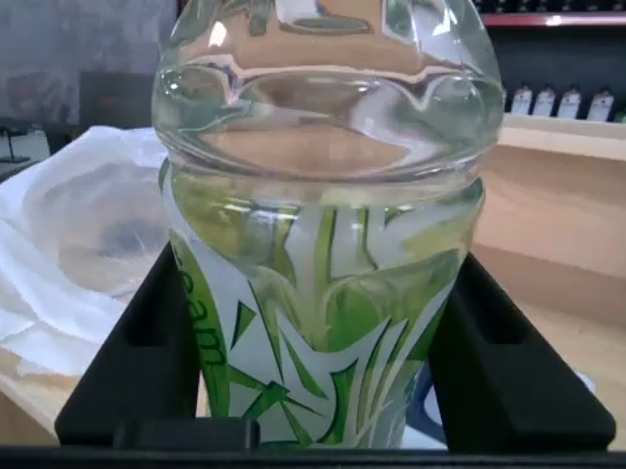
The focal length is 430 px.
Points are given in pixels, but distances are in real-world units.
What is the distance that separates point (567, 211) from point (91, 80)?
73.1 centimetres

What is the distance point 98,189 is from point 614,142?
57.2cm

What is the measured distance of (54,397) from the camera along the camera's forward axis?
1.050 feet

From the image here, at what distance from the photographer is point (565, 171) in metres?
0.555

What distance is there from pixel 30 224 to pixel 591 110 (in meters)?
1.900

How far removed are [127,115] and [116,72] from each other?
0.070m

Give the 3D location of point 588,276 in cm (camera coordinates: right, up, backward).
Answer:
(33.7, -5.2, -55.6)

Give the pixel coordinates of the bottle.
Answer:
(318,325)

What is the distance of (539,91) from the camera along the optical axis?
5.976 ft

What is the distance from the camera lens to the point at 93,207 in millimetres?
514

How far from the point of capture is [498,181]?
597 mm

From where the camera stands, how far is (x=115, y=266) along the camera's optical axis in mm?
499

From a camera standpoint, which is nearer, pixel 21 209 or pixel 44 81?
pixel 21 209

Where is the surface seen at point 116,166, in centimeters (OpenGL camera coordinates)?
(-23.9, 8.3, -50.3)

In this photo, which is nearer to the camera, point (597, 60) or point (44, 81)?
point (44, 81)

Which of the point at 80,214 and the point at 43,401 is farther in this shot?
the point at 80,214

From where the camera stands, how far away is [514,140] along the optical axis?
1.605 ft

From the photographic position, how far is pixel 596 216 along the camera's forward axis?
55.6cm
